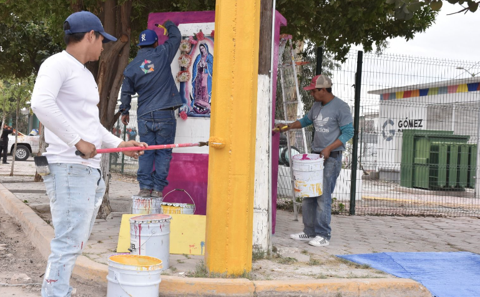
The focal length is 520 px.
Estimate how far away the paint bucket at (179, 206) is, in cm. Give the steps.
Edges: (161, 205), (195, 205)
True size ≈ 39.1 cm
Apparent size = 195 − 161 = 34 px
Depth = focal length × true size ÷ apparent size = 520 × 39.1 ÷ 34 = 598.0 cm
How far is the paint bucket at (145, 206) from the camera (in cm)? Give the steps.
Edges: (132, 204), (161, 205)
True size ≈ 32.3 cm
Apparent size = √((161 − 132)² + (205 − 204)²) = 29 px
Depth = focal length × true size ÷ apparent size = 520 × 32.3 ÷ 29 = 579.2 cm
